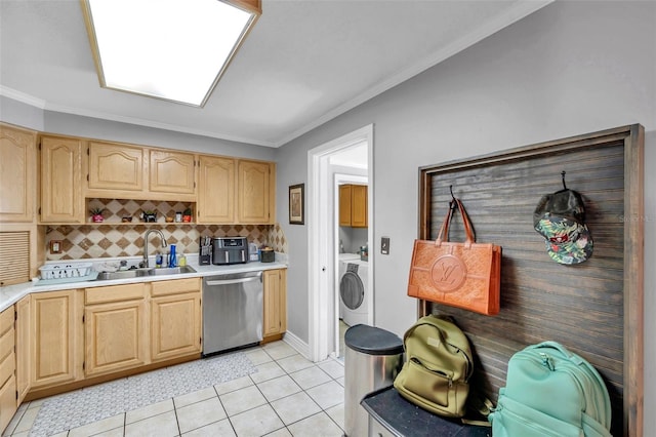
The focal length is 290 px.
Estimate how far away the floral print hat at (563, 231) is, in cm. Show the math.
Opposite edges: (565, 188), (565, 265)
True span ≈ 31.0 cm
Apparent span = 265 - 188 = 77 px
Distance = focal length · true span / apparent span = 290 · 31.0 / 77 = 116.8 cm
